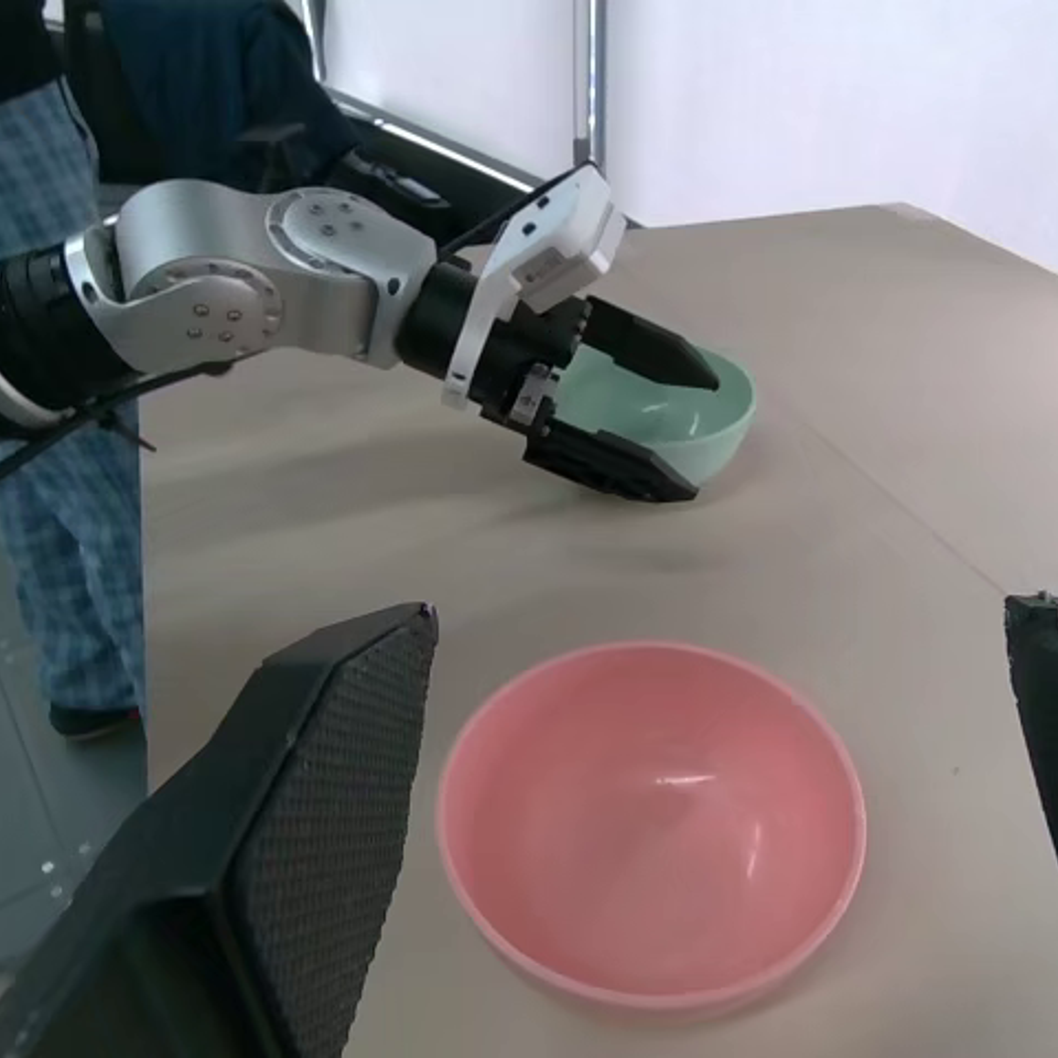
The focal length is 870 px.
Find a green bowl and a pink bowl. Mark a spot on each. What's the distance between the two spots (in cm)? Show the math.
Green bowl: pixel (693, 417), depth: about 50.4 cm
Pink bowl: pixel (651, 823), depth: about 31.5 cm
Offset across the image: about 17.4 cm
Depth offset = 50.4 - 31.5 = 18.9 cm
Total distance = sqrt(offset across the image^2 + depth offset^2) = sqrt(17.4^2 + 18.9^2) = 25.7 cm
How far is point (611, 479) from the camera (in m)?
0.44
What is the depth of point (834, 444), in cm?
54.0
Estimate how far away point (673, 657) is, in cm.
33.0
